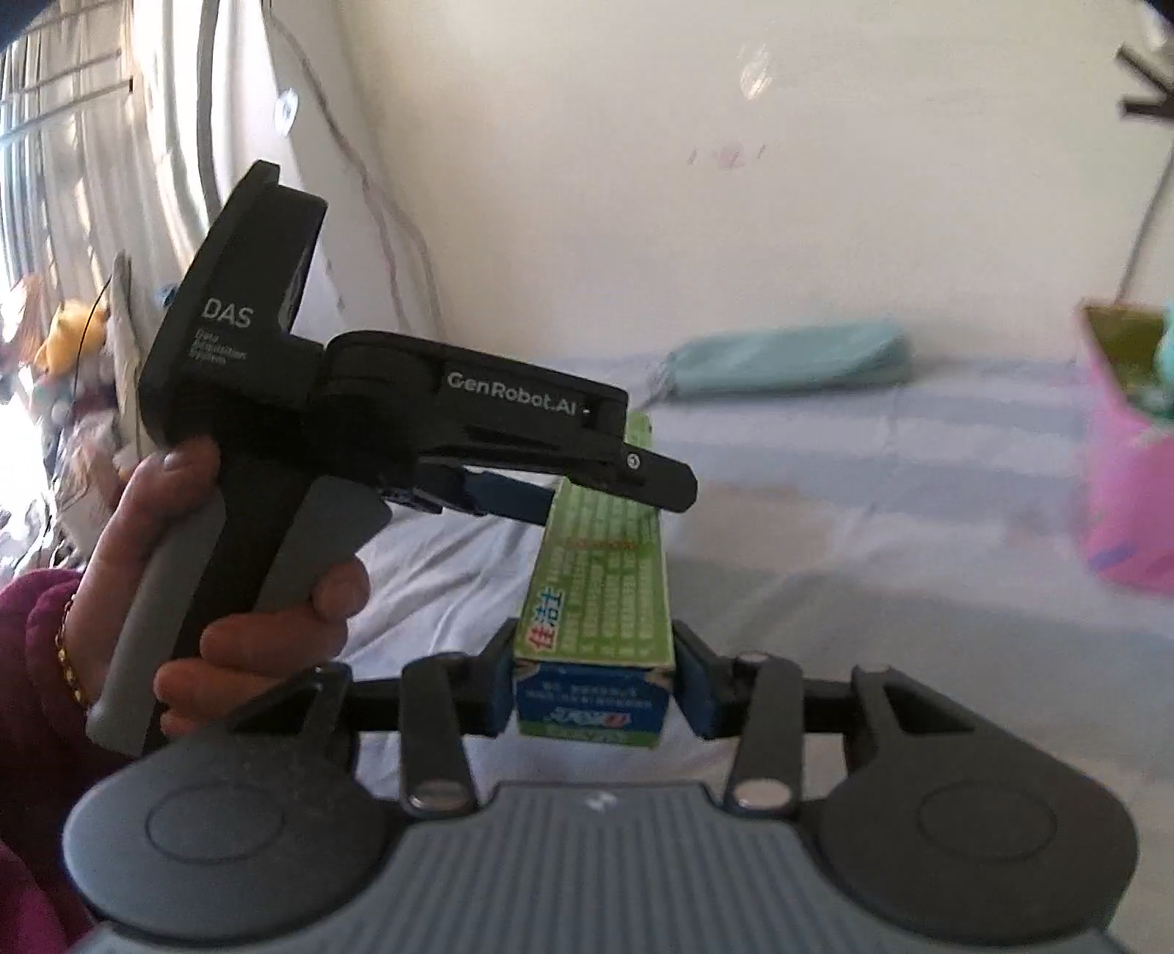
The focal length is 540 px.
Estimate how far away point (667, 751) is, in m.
0.193
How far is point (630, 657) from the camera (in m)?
0.109
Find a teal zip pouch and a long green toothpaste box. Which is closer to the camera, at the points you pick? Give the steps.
Teal zip pouch: pixel (793, 360), depth ~ 42.0 cm
Long green toothpaste box: pixel (602, 588), depth ~ 13.1 cm
Comparison: 13.1 < 42.0
Answer: long green toothpaste box
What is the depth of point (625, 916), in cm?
3.8
